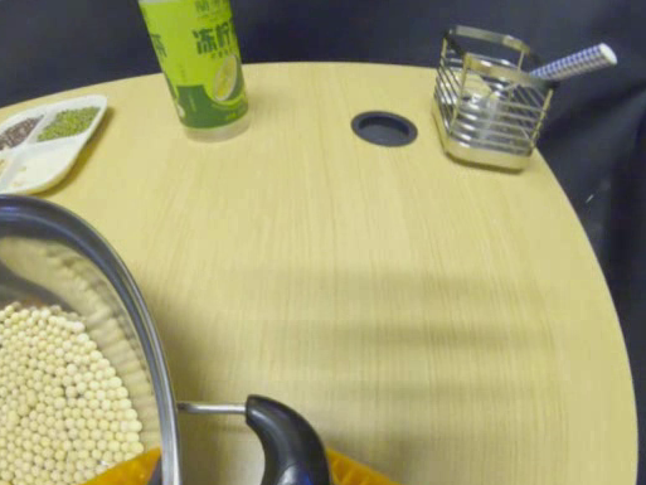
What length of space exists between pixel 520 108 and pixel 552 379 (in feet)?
0.696

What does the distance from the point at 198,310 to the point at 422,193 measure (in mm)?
180

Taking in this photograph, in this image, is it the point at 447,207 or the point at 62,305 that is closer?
the point at 62,305

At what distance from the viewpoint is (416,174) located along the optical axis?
0.985ft

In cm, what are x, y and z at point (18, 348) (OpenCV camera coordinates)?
(-16.6, 6.2, 16.8)

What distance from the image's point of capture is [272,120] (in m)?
0.346

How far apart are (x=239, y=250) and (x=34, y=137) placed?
10.97 inches

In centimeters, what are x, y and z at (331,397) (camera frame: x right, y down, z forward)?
(0.7, 8.6, 18.7)

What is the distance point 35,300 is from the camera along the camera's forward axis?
7.10 inches

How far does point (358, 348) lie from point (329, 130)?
216mm

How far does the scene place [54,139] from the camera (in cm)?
31.9

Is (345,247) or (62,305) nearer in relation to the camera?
(62,305)

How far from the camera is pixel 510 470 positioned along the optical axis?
0.161 m

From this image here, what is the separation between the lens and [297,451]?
0.330 feet

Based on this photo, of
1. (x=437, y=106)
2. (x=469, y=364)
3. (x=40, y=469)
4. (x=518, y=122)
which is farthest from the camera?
(x=437, y=106)

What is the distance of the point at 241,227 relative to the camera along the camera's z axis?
0.259m

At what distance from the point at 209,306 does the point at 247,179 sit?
4.70 inches

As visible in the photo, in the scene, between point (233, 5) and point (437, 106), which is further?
point (233, 5)

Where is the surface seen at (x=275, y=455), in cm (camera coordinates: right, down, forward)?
(-1.1, 6.9, 10.0)

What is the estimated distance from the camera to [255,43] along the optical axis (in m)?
0.498

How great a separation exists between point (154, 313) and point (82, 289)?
5.4 cm

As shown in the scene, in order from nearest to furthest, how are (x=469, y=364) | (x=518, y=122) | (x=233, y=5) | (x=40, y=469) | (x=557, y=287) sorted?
(x=40, y=469) → (x=469, y=364) → (x=557, y=287) → (x=518, y=122) → (x=233, y=5)

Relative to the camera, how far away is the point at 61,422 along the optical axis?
14.5 centimetres
